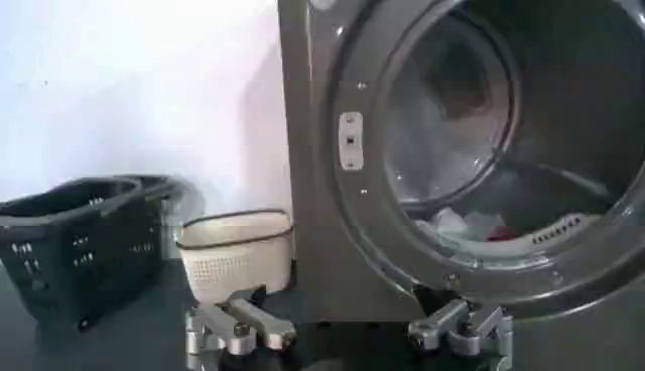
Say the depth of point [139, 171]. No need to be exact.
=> Approx. 60 centimetres.
